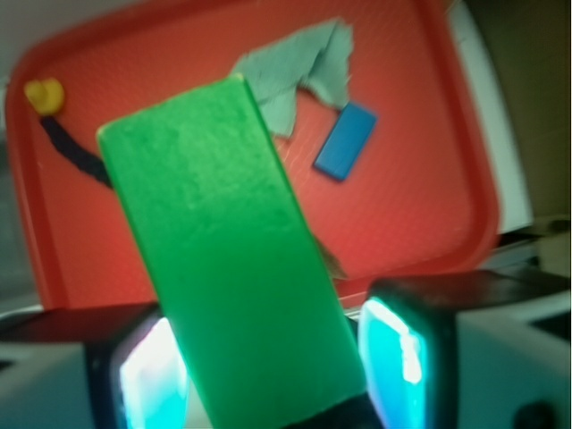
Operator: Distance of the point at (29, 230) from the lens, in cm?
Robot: Somewhere near 25.2 cm.
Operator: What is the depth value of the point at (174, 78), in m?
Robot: Its depth is about 0.261 m.
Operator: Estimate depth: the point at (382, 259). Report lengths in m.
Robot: The point at (382, 259) sits about 0.256 m away.
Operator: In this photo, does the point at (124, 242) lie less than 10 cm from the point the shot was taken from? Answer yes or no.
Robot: No
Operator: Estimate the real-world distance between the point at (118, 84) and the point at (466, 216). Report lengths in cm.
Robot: Just about 33.9 cm.
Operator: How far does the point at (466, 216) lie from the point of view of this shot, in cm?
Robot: 25.3 cm, roughly.
